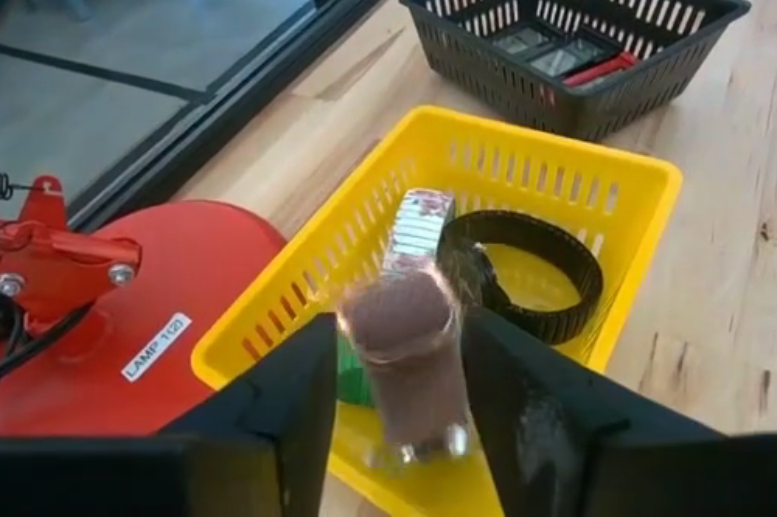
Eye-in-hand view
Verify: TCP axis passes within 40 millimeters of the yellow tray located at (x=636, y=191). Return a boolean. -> False
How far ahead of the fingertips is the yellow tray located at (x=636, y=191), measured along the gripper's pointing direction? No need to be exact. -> Roughly 4 inches.
